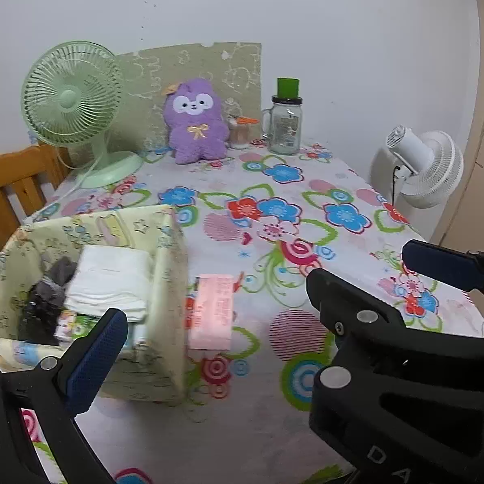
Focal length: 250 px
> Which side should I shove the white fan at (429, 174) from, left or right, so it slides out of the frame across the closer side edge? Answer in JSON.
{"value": "left"}
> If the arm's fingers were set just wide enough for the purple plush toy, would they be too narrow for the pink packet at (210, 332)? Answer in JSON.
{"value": "no"}
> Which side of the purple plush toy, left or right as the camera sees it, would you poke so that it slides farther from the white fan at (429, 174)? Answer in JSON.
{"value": "right"}
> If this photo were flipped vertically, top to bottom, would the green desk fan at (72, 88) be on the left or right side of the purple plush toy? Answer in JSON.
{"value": "left"}
